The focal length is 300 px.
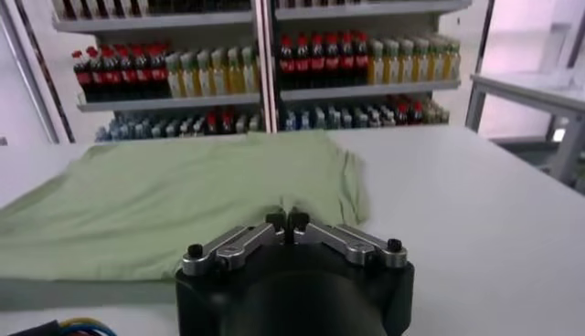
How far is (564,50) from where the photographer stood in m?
1.93

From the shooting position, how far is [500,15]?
1.86 metres

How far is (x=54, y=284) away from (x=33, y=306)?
0.091ft

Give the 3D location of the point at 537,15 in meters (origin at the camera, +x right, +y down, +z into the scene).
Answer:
(1.511, -0.966, 1.862)

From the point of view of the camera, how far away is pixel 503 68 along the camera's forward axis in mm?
1974

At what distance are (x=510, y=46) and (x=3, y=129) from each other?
3.38m

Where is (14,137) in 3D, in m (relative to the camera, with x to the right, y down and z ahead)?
(-1.899, -0.215, 2.004)

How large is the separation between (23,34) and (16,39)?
0.161 feet

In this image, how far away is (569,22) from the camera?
1.87 m

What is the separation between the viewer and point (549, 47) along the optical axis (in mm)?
1925

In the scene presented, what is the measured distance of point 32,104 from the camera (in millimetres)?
1957

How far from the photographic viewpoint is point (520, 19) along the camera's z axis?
1871 millimetres

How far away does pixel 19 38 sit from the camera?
1.82 m

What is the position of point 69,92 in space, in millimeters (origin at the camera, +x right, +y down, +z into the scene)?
(-1524, -517, 2002)

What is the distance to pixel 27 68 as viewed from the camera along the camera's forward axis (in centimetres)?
187.9
